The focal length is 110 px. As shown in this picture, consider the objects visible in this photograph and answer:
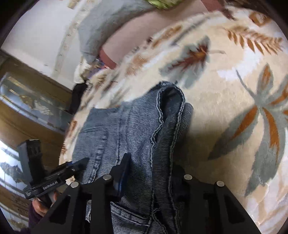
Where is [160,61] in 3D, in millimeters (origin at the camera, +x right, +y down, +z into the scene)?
(43, -152, 270)

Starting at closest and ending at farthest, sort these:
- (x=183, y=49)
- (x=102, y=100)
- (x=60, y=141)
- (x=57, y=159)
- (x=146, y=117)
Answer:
(x=146, y=117) < (x=183, y=49) < (x=102, y=100) < (x=57, y=159) < (x=60, y=141)

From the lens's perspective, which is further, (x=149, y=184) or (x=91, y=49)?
(x=91, y=49)

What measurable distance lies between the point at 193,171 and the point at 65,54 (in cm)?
140.8

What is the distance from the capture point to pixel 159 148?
3.76 inches

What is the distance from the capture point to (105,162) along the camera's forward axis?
0.132 m

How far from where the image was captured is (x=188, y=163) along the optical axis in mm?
111

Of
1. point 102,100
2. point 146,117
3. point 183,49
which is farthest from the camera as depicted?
point 102,100

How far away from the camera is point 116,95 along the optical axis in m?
0.357

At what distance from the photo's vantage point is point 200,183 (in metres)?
0.064

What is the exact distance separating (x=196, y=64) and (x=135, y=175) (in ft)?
0.673

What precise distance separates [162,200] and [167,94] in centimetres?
10.3

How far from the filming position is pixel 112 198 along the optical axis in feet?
0.193

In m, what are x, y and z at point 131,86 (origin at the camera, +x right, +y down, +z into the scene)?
(-0.036, -0.089, 0.312)

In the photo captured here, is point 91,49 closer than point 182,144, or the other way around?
point 182,144

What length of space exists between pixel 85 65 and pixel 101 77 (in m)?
0.203

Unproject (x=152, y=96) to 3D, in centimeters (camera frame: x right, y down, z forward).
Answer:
(1.0, -2.2, 11.8)

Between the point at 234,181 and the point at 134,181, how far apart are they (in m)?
0.102

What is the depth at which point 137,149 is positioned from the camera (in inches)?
4.36

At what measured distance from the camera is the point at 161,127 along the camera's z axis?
0.104 metres

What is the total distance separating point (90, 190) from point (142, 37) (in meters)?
0.638

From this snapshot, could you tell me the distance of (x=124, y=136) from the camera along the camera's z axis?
0.412 feet

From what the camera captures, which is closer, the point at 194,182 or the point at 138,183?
the point at 194,182
